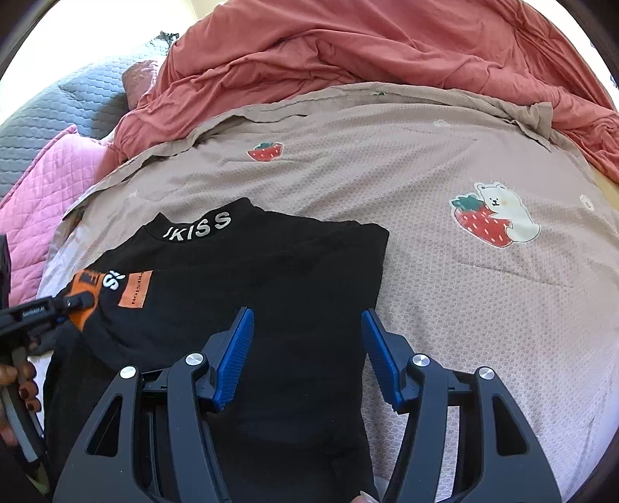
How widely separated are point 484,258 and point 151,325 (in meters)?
0.296

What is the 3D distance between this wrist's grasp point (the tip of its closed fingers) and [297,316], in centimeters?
3.3

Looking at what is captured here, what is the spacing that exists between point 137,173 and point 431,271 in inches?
23.29

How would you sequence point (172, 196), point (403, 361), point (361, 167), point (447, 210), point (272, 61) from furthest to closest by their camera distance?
point (272, 61) → point (172, 196) → point (361, 167) → point (447, 210) → point (403, 361)

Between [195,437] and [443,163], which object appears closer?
[195,437]

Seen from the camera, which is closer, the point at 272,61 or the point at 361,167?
the point at 361,167

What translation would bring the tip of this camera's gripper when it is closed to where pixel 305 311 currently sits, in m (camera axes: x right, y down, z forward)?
(-0.002, 0.003, 0.032)

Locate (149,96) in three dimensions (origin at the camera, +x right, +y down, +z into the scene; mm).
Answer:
(-562, -560, 562)

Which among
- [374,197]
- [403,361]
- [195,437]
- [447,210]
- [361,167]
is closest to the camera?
[195,437]

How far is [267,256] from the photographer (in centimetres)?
20.0

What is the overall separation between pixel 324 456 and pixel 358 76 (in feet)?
1.924

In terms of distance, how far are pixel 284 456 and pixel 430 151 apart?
0.336 meters

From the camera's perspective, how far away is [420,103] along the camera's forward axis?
31.3 centimetres

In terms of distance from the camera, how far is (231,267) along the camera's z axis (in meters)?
0.203

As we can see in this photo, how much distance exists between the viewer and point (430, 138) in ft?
0.889

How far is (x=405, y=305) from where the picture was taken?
0.155 metres

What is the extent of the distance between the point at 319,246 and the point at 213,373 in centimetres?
13.5

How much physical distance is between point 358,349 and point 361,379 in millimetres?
19

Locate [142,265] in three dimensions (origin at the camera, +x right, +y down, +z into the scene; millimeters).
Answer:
(-195, 13, 232)

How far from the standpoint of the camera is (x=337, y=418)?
0.111 metres

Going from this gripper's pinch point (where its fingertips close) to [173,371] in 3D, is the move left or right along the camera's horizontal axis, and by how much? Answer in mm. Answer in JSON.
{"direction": "left", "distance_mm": 48}

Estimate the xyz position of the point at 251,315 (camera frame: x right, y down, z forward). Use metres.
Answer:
(-0.029, 0.031, 0.117)

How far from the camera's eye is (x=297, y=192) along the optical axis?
0.257m

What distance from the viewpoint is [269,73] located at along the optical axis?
1.297ft

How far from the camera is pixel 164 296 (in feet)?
0.654

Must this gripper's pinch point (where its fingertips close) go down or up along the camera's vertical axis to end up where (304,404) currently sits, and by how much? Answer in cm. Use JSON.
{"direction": "down", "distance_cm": 5.1}

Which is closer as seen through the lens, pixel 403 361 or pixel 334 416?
pixel 403 361
